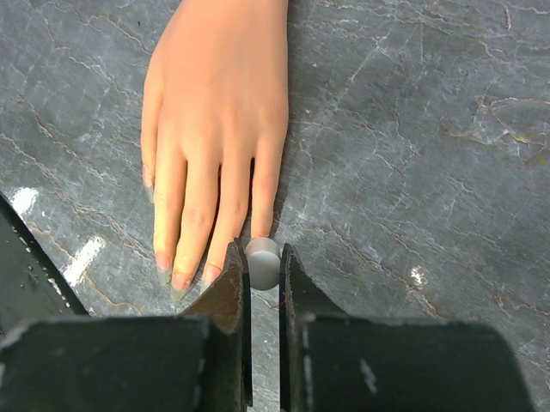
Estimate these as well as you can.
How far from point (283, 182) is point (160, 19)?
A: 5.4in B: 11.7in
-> A
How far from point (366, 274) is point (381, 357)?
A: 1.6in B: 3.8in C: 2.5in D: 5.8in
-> D
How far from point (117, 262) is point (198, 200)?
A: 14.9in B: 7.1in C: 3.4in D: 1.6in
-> C
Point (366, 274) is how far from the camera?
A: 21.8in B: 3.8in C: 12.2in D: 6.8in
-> D
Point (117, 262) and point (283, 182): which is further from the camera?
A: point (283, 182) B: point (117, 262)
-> B
